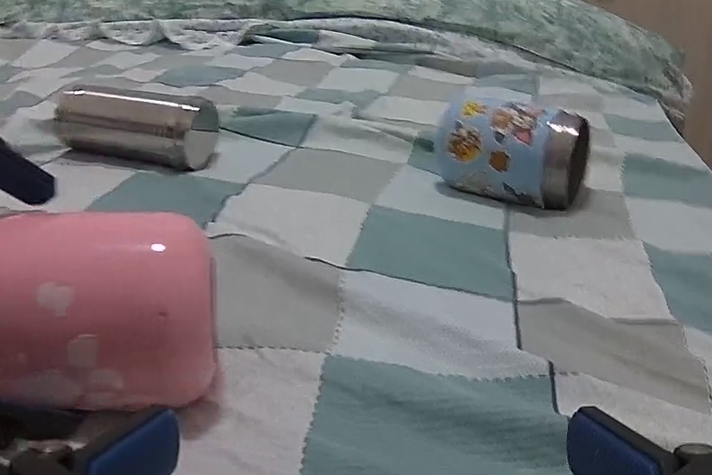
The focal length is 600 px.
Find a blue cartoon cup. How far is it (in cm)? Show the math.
Location: (518, 152)
Edge pixels: (437, 136), (585, 165)
Apparent size = √((585 - 437)² + (165 - 136)²) = 151 px
Real size ≈ 12.1 cm
Distance from the camera = focal length × real size / apparent size = 600 × 12.1 / 151 = 48.1 cm
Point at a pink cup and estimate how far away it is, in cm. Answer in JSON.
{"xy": [91, 311], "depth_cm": 18.3}
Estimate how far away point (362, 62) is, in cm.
92.7
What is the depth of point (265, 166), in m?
0.501
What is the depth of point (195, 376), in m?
0.206
